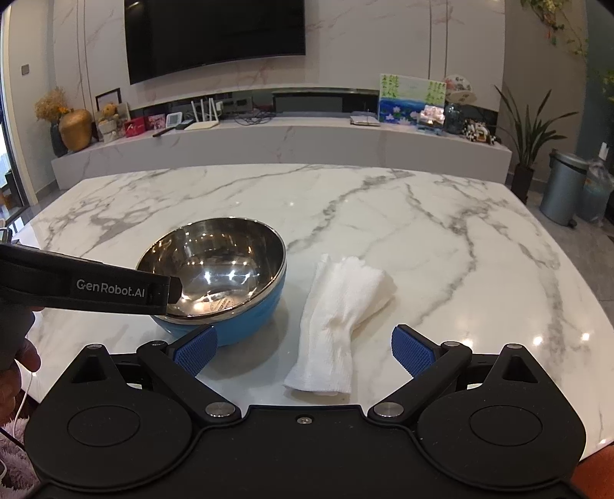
Q: Estimate the camera's range to the folded white cloth @ (341,319). Answer in centimeters.
A: In this image, the depth of the folded white cloth @ (341,319) is roughly 22.4 centimetres.
Q: Give me the range from the camera to the bowl @ (219,276). Answer in centimeters.
A: The bowl @ (219,276) appears at a camera distance of 25.9 centimetres.
Q: is pixel (336,248) behind the low marble TV bench @ (268,141) depth-wise
A: no
Q: Estimate the extra distance from the camera to pixel (168,61) compared with pixel (132,245). Answer in centimeters.
A: Subtracting the depth of pixel (132,245) from that of pixel (168,61) gives 94.4 centimetres.
